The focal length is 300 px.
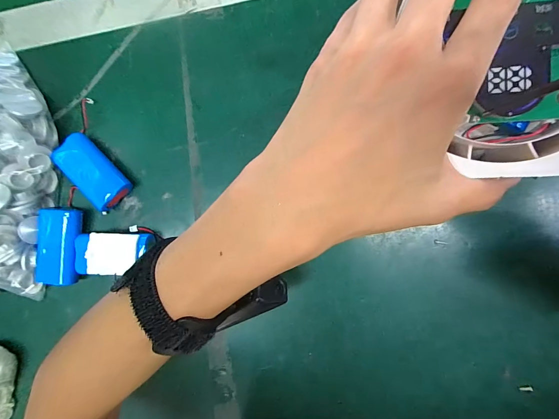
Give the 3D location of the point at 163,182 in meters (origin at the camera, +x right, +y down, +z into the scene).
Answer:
(-0.104, -0.025, 0.269)

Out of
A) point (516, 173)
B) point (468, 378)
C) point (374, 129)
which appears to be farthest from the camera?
point (468, 378)

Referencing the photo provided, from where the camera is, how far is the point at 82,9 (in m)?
0.276

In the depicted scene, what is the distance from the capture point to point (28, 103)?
25.6 centimetres

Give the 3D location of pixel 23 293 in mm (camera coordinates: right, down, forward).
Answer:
(-231, 76, 269)

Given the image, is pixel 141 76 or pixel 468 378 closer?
pixel 468 378

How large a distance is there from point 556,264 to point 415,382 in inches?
5.79

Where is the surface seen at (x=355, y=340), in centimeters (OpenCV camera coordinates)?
(6.5, 11.2, 25.5)

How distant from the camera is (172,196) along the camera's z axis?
0.889 ft

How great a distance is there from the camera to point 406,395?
0.819 ft

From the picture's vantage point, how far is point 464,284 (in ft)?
0.800

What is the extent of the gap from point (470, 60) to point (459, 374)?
24.1 centimetres

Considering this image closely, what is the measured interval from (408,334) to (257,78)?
0.252 meters

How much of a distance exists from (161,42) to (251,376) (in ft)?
1.016

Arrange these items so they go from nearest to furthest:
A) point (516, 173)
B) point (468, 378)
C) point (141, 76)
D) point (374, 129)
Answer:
point (374, 129) → point (516, 173) → point (468, 378) → point (141, 76)

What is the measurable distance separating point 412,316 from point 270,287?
12.7 cm

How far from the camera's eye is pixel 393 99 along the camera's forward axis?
4.77 inches

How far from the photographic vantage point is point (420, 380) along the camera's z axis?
9.75 inches

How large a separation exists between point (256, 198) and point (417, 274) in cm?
17.9

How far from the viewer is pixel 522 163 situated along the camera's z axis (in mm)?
152

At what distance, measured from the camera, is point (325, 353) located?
259 millimetres

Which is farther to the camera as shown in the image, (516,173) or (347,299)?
(347,299)
